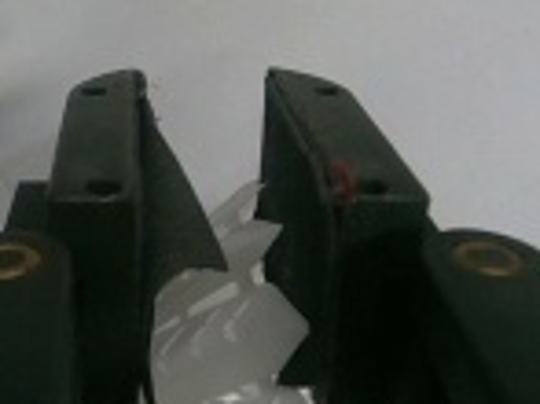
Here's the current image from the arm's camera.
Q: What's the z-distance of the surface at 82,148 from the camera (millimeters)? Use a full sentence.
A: The distance from the camera to the surface at 82,148 is 87 millimetres.
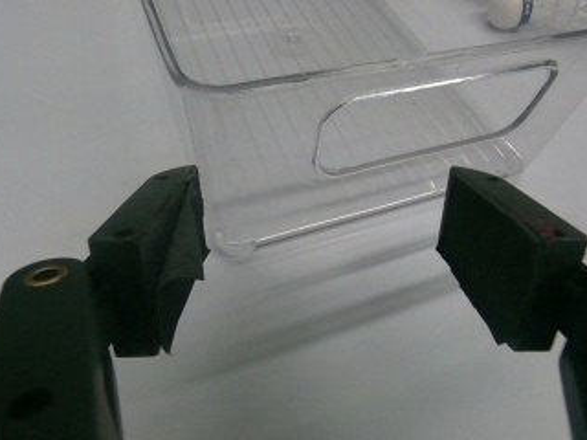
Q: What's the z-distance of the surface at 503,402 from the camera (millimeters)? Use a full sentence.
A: The distance from the camera to the surface at 503,402 is 135 millimetres.
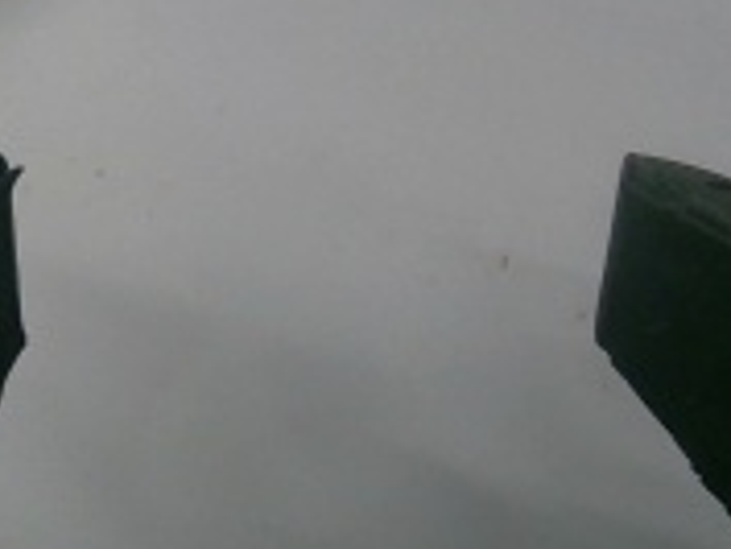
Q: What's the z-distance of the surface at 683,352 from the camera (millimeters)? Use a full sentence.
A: The distance from the camera to the surface at 683,352 is 91 millimetres.
